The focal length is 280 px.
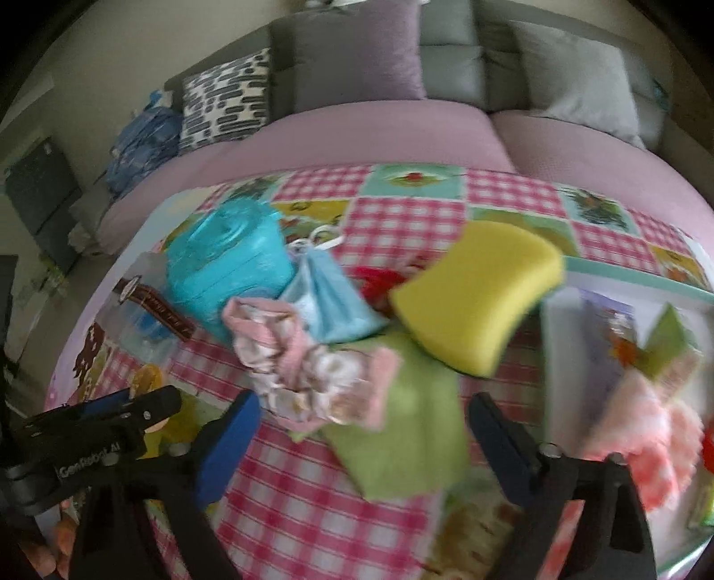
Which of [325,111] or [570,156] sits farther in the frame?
[325,111]

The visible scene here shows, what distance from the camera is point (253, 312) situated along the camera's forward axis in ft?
0.467

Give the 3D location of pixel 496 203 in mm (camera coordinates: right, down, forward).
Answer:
(148, -123, 259)

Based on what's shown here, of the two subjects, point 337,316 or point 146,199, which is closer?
point 337,316

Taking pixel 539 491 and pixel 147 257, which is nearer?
pixel 539 491

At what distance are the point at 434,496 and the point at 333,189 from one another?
1.109ft

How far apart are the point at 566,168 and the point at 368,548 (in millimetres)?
551

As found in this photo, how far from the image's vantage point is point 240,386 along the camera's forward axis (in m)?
0.188

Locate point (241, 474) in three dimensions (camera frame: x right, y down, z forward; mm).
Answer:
(-80, 106, 148)

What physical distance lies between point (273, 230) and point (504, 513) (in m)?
0.214

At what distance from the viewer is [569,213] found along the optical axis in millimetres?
235

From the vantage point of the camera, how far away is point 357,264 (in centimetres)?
23.8

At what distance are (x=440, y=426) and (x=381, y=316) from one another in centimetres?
8.3

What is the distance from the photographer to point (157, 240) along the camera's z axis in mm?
362

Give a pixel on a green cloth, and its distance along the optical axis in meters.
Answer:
(401, 428), 0.150 meters

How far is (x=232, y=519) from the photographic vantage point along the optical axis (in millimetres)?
128

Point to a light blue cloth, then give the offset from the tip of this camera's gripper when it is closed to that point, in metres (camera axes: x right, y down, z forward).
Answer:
[325,299], offset (-0.026, -0.047, 0.054)

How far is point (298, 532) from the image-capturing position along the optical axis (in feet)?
0.402

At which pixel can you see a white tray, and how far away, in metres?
(557, 330), 0.163 metres

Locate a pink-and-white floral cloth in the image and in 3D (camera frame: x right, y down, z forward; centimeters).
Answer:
(308,374), at (-2.7, 3.1, 13.6)

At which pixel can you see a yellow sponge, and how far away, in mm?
[477,299], 138 mm

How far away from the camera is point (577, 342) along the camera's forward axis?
153 mm
